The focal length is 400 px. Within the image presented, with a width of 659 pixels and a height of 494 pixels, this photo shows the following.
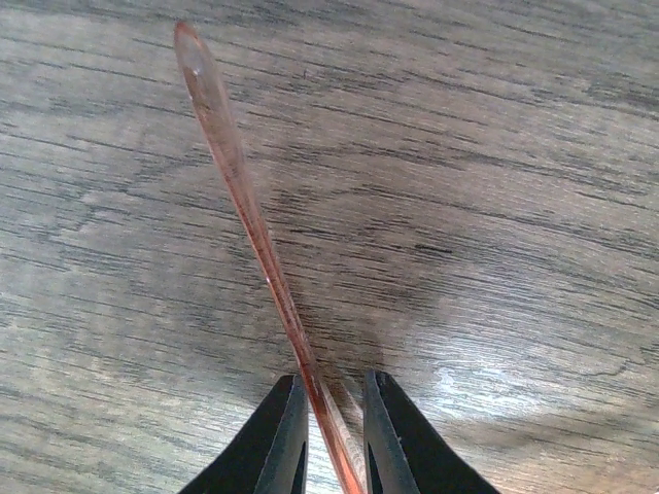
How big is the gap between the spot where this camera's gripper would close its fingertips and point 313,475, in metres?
0.026

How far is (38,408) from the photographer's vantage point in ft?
0.332

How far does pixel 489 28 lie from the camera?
0.243ft

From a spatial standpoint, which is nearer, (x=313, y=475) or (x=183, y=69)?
(x=183, y=69)

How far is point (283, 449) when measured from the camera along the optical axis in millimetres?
61

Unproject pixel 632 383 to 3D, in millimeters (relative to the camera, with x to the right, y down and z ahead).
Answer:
(70, 31, 93)

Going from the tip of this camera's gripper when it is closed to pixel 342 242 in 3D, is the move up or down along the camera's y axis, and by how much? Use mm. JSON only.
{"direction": "up", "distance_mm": 36}

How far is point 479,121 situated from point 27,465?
0.461 feet

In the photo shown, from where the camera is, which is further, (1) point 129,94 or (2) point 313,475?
(2) point 313,475

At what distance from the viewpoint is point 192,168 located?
8.3 centimetres

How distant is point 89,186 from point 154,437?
6.4 cm

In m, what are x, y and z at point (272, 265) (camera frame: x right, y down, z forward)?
(-0.013, 0.003, 0.088)

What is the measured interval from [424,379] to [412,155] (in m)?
0.052

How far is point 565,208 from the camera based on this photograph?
83mm

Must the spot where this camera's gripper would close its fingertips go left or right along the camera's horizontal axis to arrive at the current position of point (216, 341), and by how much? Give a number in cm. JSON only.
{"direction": "left", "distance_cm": 2.8}

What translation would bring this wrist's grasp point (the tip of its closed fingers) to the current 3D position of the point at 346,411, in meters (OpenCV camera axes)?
(0.003, 0.004, 0.003)

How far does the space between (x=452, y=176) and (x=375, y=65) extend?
0.087 feet

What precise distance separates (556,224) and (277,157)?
0.195ft

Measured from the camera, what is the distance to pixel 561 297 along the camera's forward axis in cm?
8.8

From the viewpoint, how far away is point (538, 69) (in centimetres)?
7.6

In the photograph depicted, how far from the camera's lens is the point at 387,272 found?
88 millimetres

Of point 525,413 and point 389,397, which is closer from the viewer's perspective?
point 389,397

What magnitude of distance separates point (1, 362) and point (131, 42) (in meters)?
0.083

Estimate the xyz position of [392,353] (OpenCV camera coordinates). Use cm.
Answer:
(1.4, 2.4, 9.3)

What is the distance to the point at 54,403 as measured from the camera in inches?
3.96
